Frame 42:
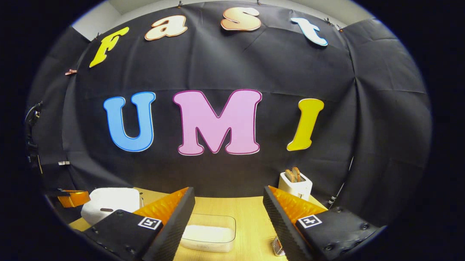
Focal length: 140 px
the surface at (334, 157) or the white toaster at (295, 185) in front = the white toaster at (295, 185)
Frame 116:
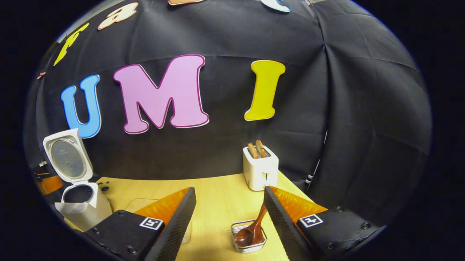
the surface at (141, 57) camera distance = 35.6 centimeters
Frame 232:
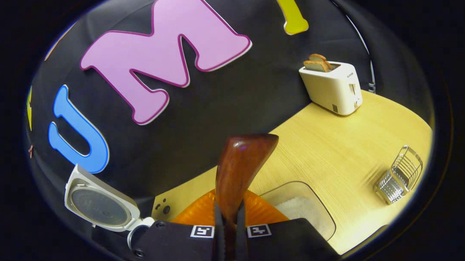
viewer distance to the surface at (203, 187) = 48.5 centimeters
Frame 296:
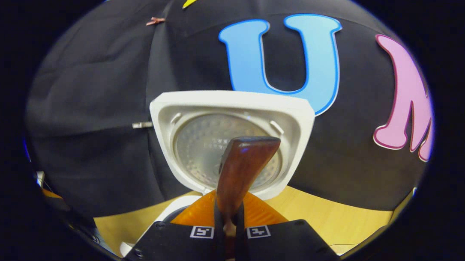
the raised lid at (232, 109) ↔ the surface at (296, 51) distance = 21.9 centimeters
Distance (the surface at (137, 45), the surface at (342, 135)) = 80.4 centimeters
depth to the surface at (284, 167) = 19.8 centimeters
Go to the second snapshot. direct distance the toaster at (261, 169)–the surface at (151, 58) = 63.5 centimeters
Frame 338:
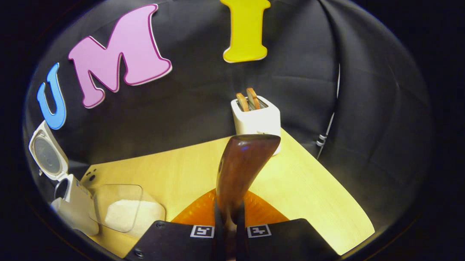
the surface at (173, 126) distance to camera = 47.7 centimeters
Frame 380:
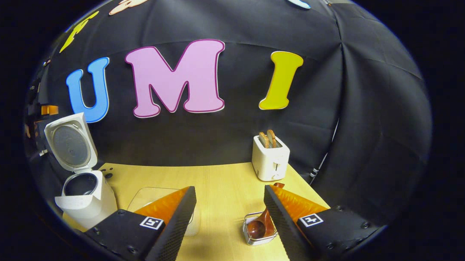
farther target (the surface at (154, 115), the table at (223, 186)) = the table at (223, 186)
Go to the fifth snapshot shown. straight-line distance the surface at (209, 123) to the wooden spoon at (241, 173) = 45.1 centimeters
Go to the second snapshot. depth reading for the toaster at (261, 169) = 50.6 centimeters
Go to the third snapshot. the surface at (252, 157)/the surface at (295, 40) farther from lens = the surface at (295, 40)
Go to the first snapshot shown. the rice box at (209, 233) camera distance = 38.4 centimeters
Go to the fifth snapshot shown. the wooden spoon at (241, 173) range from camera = 8.2 centimeters
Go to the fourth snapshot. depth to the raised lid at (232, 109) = 16.1 centimeters
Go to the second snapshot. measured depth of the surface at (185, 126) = 50.9 centimeters
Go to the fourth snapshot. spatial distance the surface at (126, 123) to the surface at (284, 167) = 87.3 centimeters
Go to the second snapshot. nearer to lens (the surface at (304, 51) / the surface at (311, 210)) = the surface at (311, 210)
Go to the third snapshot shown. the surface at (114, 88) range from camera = 21.6 centimeters
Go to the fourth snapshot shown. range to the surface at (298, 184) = 44.6 centimeters
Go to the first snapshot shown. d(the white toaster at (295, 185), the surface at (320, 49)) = 83.8 centimeters
